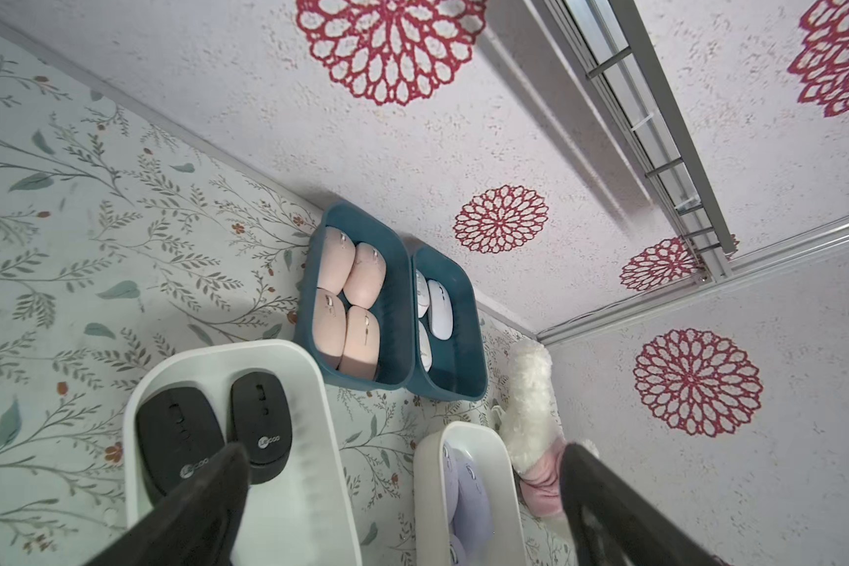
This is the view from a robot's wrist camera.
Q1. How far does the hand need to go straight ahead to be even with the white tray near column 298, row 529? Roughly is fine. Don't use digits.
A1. Five inches.

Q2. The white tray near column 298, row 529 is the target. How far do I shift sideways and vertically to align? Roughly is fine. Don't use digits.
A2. Left four inches, down eleven inches.

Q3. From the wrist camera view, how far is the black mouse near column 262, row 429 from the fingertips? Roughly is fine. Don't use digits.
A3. Eleven inches.

